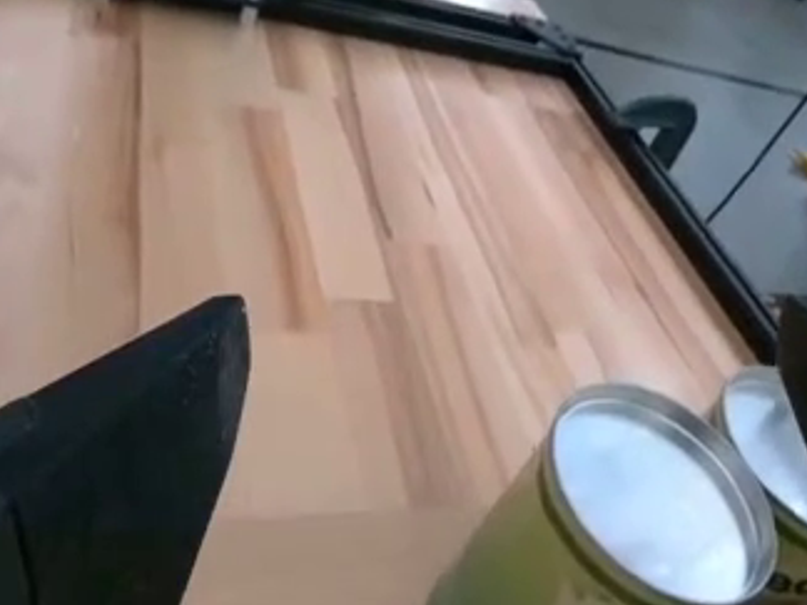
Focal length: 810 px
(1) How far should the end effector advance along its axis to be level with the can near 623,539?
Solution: 61 millimeters
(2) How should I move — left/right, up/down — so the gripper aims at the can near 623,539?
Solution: right 32 millimeters and down 97 millimeters
